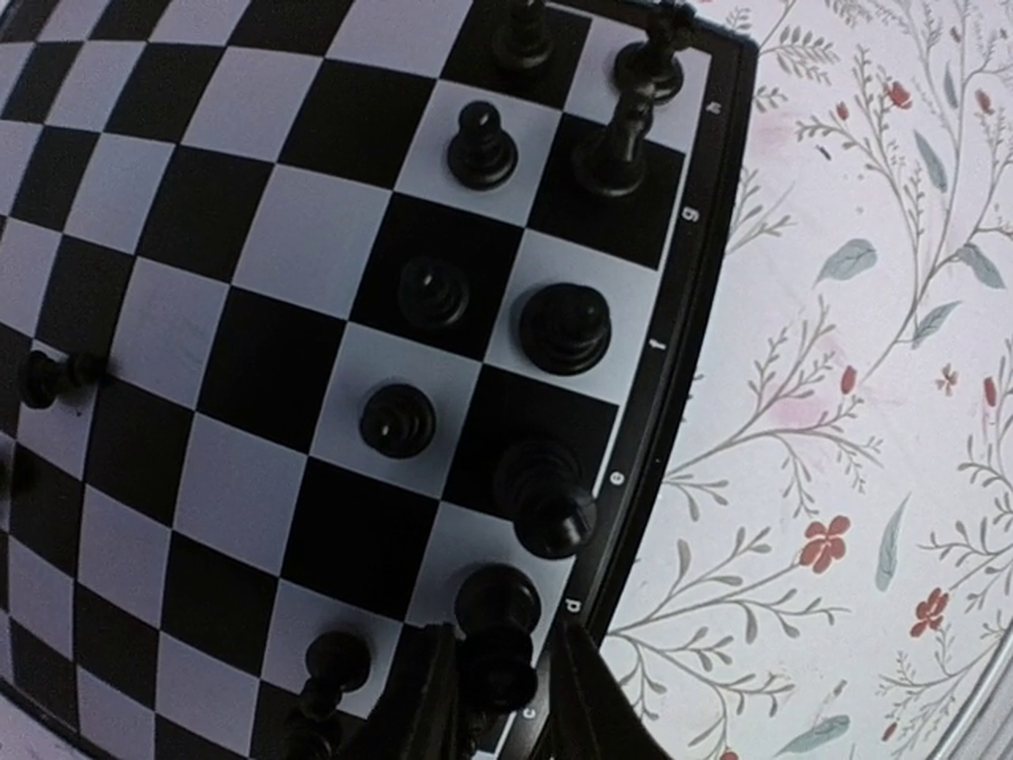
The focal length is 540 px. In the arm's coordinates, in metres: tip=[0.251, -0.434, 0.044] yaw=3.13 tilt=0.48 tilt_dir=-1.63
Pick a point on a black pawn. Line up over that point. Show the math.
Black pawn: pixel (483, 151)
Going straight down, the gripper lands at: (503, 645)
Offset right in the image ≈ -0.004 m
Offset up in the image ≈ 0.099 m
Image right, in the arm's axes = (cos(yaw), sin(yaw)) = (cos(3.13), sin(3.13)) = (-1.000, 0.012)
Image up, in the arm's axes = (-sin(yaw), cos(yaw)) = (-0.012, -1.000)
Move = offset right × image right + offset up × image up = -0.004 × (-1.000, 0.012) + 0.099 × (-0.012, -1.000) = (0.003, -0.099) m
New position = tip + move = (0.251, -0.434) + (0.003, -0.099) = (0.254, -0.533) m
Length of the move = √(0.003² + (-0.099)²) = 0.099 m
Already lined up (within 0.02 m)? 0.099 ≥ 0.02, so no
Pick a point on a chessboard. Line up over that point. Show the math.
Chessboard: pixel (227, 181)
Going straight down, the gripper lands at: (503, 645)
Offset right in the image ≈ -0.068 m
Offset up in the image ≈ 0.100 m
Image right, in the arm's axes = (cos(yaw), sin(yaw)) = (cos(3.13), sin(3.13)) = (-1.000, 0.012)
Image up, in the arm's axes = (-sin(yaw), cos(yaw)) = (-0.012, -1.000)
Move = offset right × image right + offset up × image up = -0.068 × (-1.000, 0.012) + 0.100 × (-0.012, -1.000) = (0.067, -0.101) m
New position = tip + move = (0.251, -0.434) + (0.067, -0.101) = (0.318, -0.535) m
Length of the move = √(0.067² + (-0.101)²) = 0.121 m
Already lined up (within 0.02 m)? 0.121 ≥ 0.02, so no
